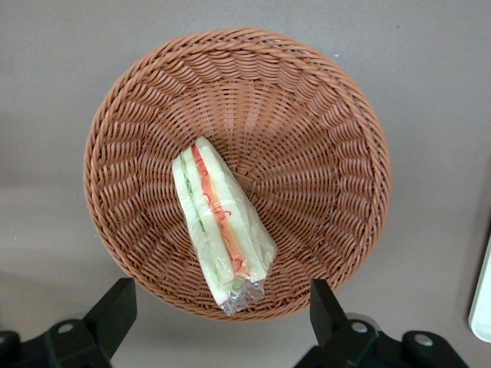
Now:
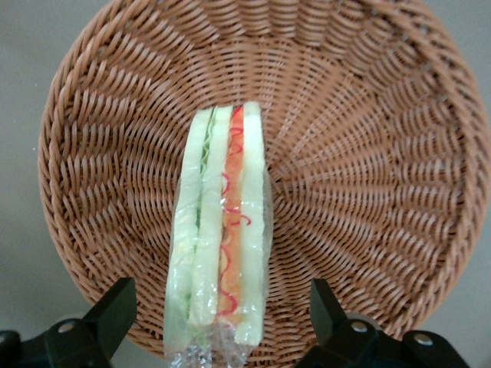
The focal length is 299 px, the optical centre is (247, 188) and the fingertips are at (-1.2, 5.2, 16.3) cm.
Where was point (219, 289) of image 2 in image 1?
[229, 259]
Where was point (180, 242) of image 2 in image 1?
[198, 245]
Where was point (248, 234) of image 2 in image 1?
[232, 220]
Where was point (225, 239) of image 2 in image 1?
[221, 230]
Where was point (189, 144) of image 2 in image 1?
[177, 185]
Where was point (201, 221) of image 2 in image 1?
[204, 227]
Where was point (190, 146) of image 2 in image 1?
[178, 186]
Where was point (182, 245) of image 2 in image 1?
[199, 246]
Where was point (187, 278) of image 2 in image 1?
[209, 261]
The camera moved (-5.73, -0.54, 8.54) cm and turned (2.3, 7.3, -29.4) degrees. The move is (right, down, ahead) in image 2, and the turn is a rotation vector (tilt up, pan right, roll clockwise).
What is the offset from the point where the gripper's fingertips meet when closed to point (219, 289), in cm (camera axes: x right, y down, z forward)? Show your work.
In image 1: (229, 259)
Lens distortion: small
With the camera's turn undone = (229, 259) rotated by (-2.3, -7.3, 29.4) degrees = (155, 245)
Shift in x = 155 - 219 = -64 px
Pixels from centre = 155 - 247 = -92 px
Depth = (focal length * move right - pixels from centre * move ahead) / shift = (299 * (-5.73) - (-92) * 8.54) / (-64) = (-1713.27 - (-785.68)) / (-64) = -927.59 / (-64) = 14.5 cm
Right of the camera = (x - centre x) * depth / focal length = (219 - 247) * 14.5 / 299 = -1.4 cm
Down from the camera = (y - centre y) * depth / focal length = (289 - 188) * 14.5 / 299 = 4.9 cm
Offset = (right, down, depth) - fingertips = (-1.4, 4.9, 14.5) - (-1.2, 5.2, 16.3) = (-0.2, -0.3, -1.8) cm
Between the fingers? yes
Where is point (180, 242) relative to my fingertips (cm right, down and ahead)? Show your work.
In image 1: (198, 245)
Lens distortion: small
With the camera's turn undone = (198, 245) rotated by (-2.3, -7.3, 29.4) degrees = (133, 217)
Shift in x = 133 - 180 = -47 px
Pixels from centre = 133 - 247 = -114 px
Depth = (focal length * move right - pixels from centre * move ahead) / shift = (299 * (-5.73) - (-114) * 8.54) / (-47) = (-1713.27 - (-973.56)) / (-47) = -739.71 / (-47) = 15.7 cm
Right of the camera = (x - centre x) * depth / focal length = (180 - 247) * 15.7 / 299 = -3.5 cm
Down from the camera = (y - centre y) * depth / focal length = (242 - 188) * 15.7 / 299 = 2.8 cm
Offset = (right, down, depth) - fingertips = (-3.5, 2.8, 15.7) - (-1.2, 5.2, 16.3) = (-2.3, -2.4, -0.6) cm
Between the fingers? no
